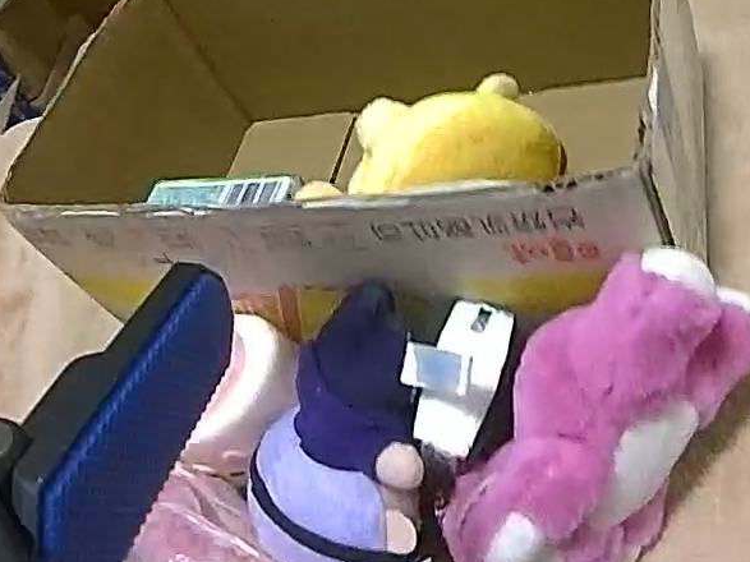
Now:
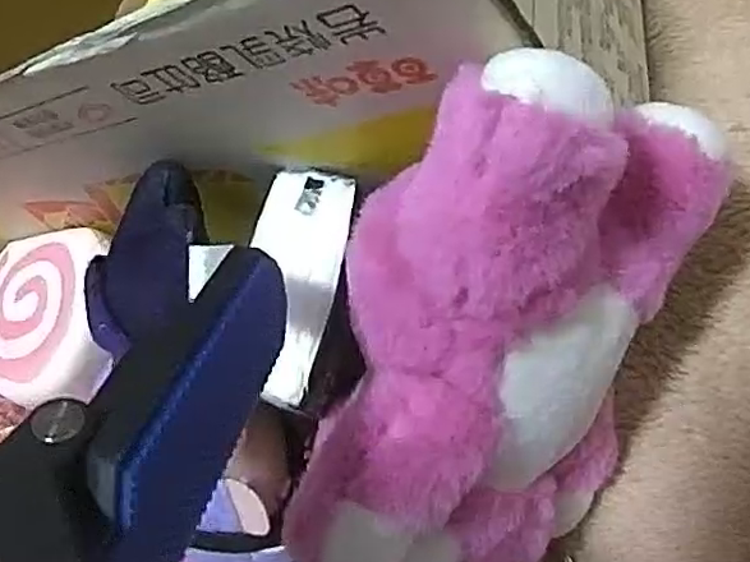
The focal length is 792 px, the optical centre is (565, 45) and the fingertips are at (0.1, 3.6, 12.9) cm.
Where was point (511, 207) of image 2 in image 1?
[653, 339]
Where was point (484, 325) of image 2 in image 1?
[620, 409]
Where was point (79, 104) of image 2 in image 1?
[331, 232]
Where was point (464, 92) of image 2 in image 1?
[629, 269]
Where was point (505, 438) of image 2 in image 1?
[611, 488]
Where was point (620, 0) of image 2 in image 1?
[699, 210]
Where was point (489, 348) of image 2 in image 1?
[619, 425]
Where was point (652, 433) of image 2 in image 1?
[684, 513]
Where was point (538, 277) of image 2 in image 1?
[656, 384]
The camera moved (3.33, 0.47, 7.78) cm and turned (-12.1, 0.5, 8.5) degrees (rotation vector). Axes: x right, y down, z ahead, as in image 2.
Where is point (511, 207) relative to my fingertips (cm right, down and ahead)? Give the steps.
Same point in image 1: (653, 339)
Lens distortion: large, but it has little effect on this depth
With the camera's turn undone = (653, 339) rotated by (12.1, -0.5, -8.5) degrees = (670, 146)
Shift in x = 670 - 511 = 159 px
Pixels from centre = 670 - 565 = 105 px
Depth = (focal length × move right - pixels from centre × move ahead) / shift = (792 × 3.33 - 105 × 7.78) / 159 = (2637.36 - 816.9) / 159 = 1820.46 / 159 = 11.4 cm
Right of the camera = (x - centre x) × depth / focal length = (511 - 565) × 11.4 / 792 = -0.8 cm
Down from the camera = (y - centre y) × depth / focal length = (207 - 45) × 11.4 / 792 = 2.3 cm
Offset = (right, down, depth) - fingertips = (-0.8, 2.3, 11.4) - (0.1, 3.6, 12.9) = (-0.9, -1.3, -1.5) cm
Between the fingers? maybe
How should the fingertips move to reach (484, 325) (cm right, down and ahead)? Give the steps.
Same point in image 1: (620, 409)
Lens distortion: too large to triangulate
Depth ≈ 11.2 cm
Right of the camera ≈ -1.2 cm
Down from the camera ≈ 4.2 cm
Offset = (right, down, depth) - fingertips = (-1.2, 4.2, 11.2) - (0.1, 3.6, 12.9) = (-1.3, 0.6, -1.7) cm
Between the fingers? yes
